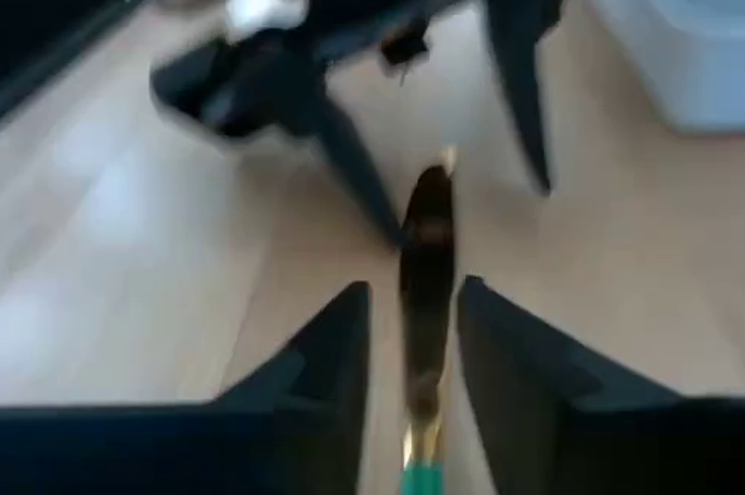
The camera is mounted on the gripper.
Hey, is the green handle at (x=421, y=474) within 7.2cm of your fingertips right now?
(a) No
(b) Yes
(b) Yes
